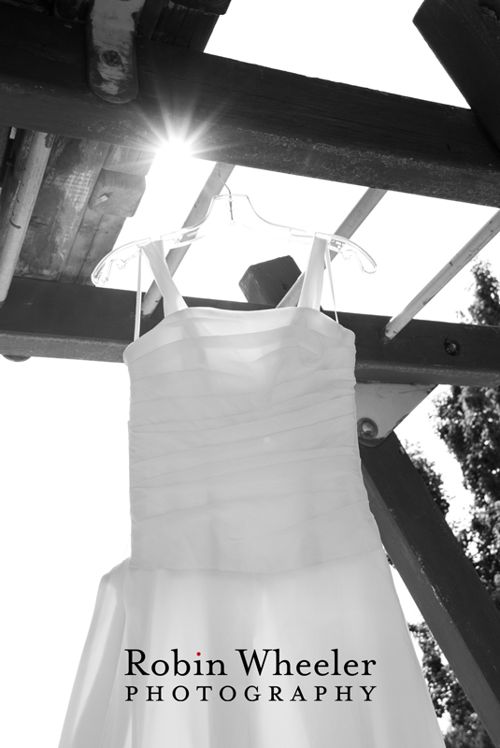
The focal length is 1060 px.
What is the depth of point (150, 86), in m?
1.427
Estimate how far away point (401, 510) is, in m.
2.248
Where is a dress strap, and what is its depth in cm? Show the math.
Position in the image: (164, 278)
Opposite edges: (150, 241), (176, 310)
Span in pixels = √((176 − 150)² + (310 − 241)²) = 74 px
True span ≈ 10.9 cm
Depth = focal length × true span ÷ span in pixels = 1060 × 10.9 ÷ 74 = 156.1 cm
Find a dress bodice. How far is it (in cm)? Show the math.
Position in the image: (245, 438)
Opposite edges: (234, 311), (256, 569)
Span in pixels = √((256 − 234)² + (569 − 311)²) = 259 px
True span ≈ 35.5 cm
Depth = focal length × true span ÷ span in pixels = 1060 × 35.5 ÷ 259 = 145.3 cm
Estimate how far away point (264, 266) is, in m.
2.307
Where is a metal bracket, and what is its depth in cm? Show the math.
Position in the image: (385, 408)
Opposite edges: (358, 427), (433, 384)
Span in pixels = √((433 − 358)² + (427 − 384)²) = 86 px
True span ≈ 18.7 cm
Depth = focal length × true span ÷ span in pixels = 1060 × 18.7 ÷ 86 = 230.5 cm
